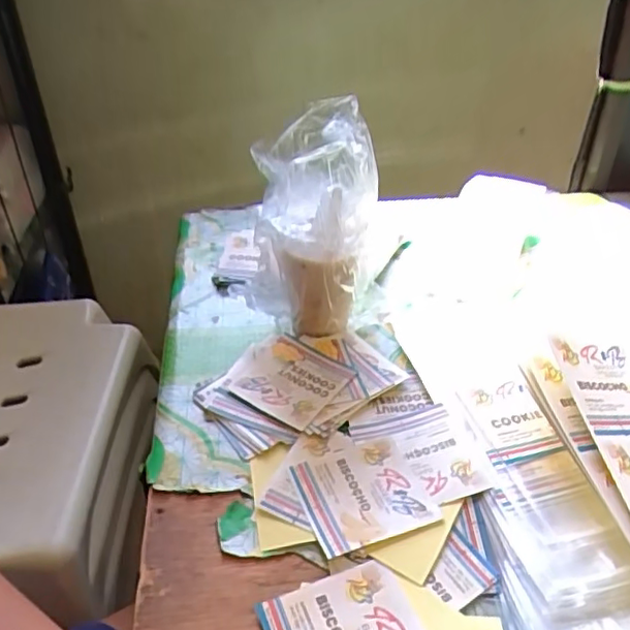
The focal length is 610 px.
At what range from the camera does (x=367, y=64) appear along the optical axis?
0.75m

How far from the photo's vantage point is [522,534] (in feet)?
1.10

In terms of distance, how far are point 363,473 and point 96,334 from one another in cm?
35.9

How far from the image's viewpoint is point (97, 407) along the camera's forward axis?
55.3 centimetres

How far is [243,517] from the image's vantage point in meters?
0.36

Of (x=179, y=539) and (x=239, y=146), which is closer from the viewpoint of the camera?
(x=179, y=539)

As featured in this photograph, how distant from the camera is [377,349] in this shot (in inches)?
18.56

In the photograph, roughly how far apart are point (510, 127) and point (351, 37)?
487 millimetres

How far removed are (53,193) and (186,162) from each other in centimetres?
22.4

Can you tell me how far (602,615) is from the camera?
0.30 m

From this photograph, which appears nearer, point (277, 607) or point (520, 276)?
point (277, 607)

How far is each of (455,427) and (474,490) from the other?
4.8 centimetres

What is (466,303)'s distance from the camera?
0.53 metres

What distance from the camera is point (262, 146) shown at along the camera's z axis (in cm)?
39.2

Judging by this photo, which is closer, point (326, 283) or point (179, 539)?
point (179, 539)

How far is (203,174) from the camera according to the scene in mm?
950

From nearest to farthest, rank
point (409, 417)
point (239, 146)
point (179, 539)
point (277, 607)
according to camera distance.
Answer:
point (277, 607) → point (179, 539) → point (409, 417) → point (239, 146)

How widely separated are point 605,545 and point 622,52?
0.50 metres

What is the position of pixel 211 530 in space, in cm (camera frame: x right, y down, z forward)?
(-6.0, 12.4, 35.0)

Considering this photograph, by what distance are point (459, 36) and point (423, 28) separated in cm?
9.6

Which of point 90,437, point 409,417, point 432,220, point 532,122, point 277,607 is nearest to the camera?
point 277,607

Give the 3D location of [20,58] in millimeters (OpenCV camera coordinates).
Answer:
(-436, -380, 897)

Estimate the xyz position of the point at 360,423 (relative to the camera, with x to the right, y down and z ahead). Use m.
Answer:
(0.031, 0.074, 0.411)
